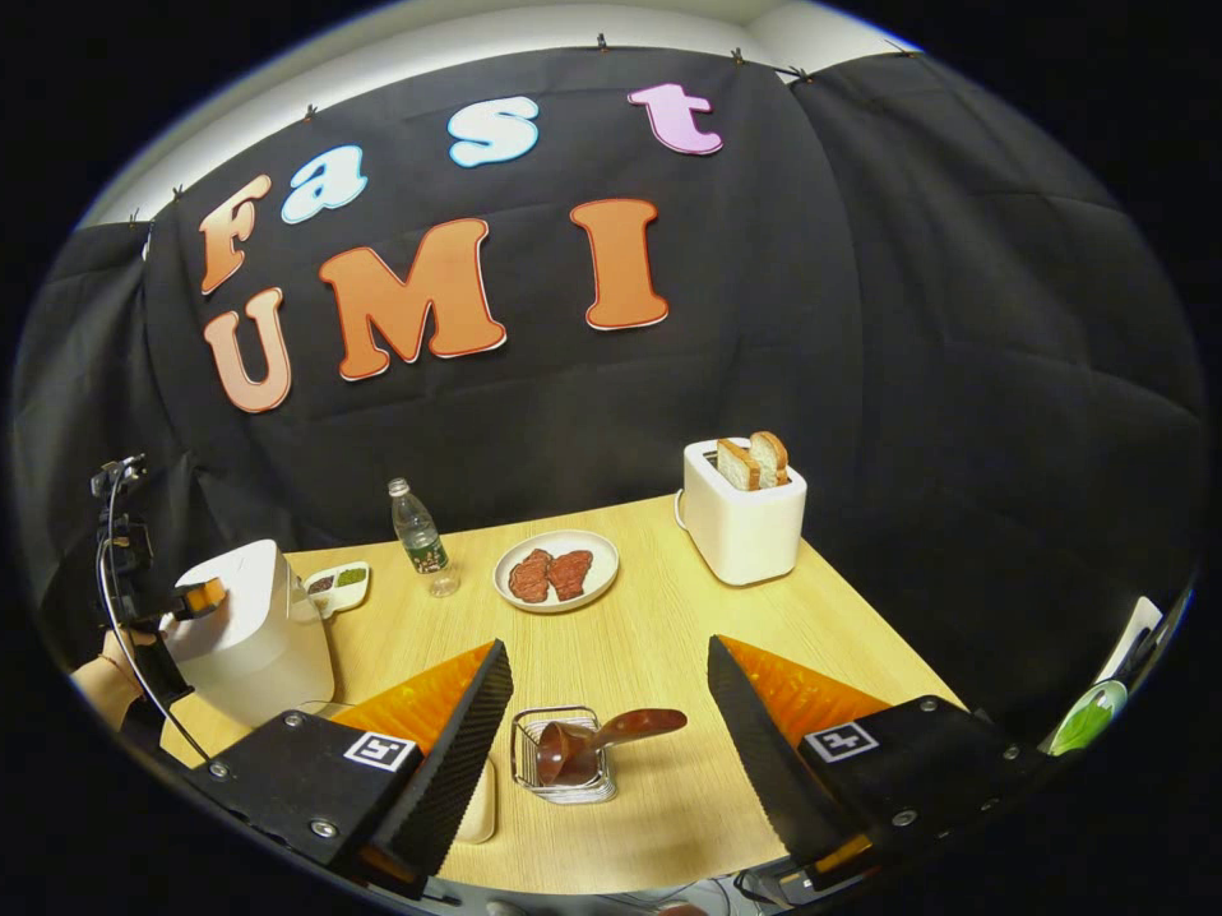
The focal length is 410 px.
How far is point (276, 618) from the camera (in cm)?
33.1
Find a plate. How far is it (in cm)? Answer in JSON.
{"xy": [560, 541], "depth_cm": 69.3}
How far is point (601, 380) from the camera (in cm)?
78.3
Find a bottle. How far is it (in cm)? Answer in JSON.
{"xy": [412, 522], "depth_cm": 57.0}
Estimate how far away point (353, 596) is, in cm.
60.4
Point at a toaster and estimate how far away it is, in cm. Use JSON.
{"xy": [741, 524], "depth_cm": 46.7}
